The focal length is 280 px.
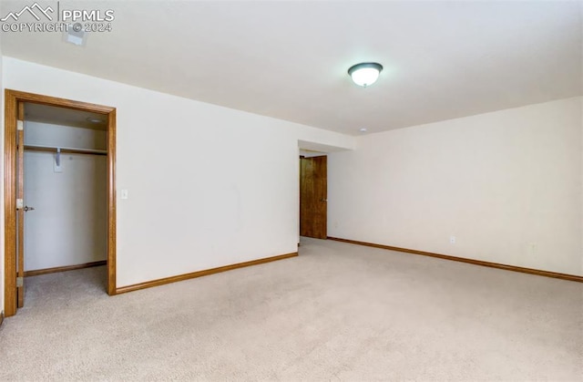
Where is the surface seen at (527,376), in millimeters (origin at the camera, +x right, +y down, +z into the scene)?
(1467, 1153, 1730)

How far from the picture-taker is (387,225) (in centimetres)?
560

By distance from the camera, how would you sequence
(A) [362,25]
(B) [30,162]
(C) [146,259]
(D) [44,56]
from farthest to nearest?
(B) [30,162] > (C) [146,259] > (D) [44,56] > (A) [362,25]

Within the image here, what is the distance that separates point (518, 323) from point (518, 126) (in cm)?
299

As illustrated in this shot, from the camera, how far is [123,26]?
207 cm

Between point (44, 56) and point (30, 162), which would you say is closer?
point (44, 56)

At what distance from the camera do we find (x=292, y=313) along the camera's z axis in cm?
261

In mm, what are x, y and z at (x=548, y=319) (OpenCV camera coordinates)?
(2313, 1154, 2506)

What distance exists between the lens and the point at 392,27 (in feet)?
6.79

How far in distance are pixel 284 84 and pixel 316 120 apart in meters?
1.72

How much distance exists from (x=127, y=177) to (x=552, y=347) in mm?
4167

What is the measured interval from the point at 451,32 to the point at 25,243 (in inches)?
219

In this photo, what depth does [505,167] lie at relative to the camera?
13.8 ft

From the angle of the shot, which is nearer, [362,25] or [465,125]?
[362,25]

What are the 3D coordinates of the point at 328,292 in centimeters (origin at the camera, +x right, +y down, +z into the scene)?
(42, 115, 316)

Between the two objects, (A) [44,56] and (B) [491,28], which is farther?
(A) [44,56]

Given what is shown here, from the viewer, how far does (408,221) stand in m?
5.30

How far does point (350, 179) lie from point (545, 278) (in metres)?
3.57

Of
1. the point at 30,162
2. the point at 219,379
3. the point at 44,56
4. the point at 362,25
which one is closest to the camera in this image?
the point at 219,379

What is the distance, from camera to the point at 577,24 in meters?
2.02

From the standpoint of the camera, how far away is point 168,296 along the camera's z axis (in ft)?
9.89

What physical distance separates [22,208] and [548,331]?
4.85 metres

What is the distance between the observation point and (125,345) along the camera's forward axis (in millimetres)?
2078
